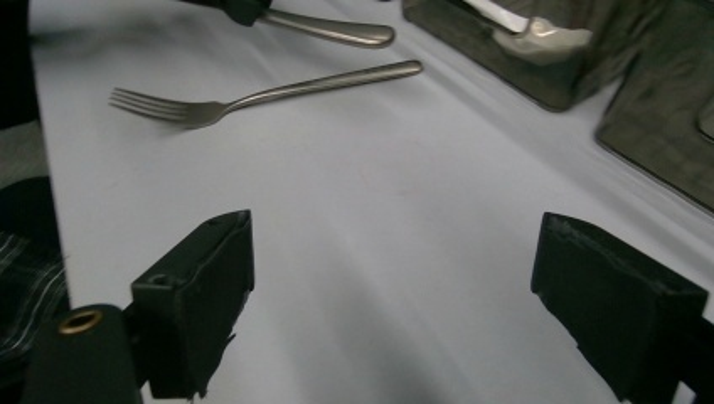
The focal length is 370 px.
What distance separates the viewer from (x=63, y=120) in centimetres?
25.3

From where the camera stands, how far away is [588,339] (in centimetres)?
7.9

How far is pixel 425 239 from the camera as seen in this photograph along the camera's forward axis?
0.169 metres

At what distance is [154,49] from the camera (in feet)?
0.964

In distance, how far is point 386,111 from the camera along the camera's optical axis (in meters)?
0.222

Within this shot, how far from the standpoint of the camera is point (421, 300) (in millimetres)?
153

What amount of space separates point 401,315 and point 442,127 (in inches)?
4.39

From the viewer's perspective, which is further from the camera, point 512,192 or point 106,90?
point 106,90

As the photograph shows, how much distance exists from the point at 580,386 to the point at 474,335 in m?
0.038

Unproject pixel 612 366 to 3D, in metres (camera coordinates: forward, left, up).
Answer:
(0.073, -0.051, -0.033)

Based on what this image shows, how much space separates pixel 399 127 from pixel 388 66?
0.053m

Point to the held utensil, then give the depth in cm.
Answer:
(337, 31), 20.6 cm

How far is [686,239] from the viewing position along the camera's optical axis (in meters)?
0.156

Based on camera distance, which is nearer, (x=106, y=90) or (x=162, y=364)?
(x=162, y=364)

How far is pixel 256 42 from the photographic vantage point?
0.928ft

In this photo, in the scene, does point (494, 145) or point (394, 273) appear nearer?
point (394, 273)

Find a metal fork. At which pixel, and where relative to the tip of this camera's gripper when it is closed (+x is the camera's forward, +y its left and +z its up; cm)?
(253, 96), offset (12.3, 7.5, 7.4)

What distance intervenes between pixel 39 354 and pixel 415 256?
133 mm

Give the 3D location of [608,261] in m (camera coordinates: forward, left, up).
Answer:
(0.073, -0.051, -0.012)
